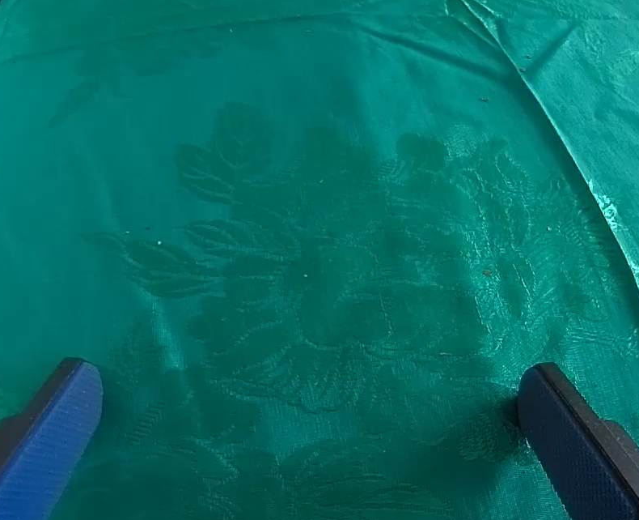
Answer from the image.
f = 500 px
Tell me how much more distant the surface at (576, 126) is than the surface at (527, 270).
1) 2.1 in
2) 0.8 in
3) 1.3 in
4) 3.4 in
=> 3
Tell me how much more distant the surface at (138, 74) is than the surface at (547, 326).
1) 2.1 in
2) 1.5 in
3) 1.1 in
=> 1
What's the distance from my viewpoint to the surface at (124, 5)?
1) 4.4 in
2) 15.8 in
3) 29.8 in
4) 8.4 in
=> 4
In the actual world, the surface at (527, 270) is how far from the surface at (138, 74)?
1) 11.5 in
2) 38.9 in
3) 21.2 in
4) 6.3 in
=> 4
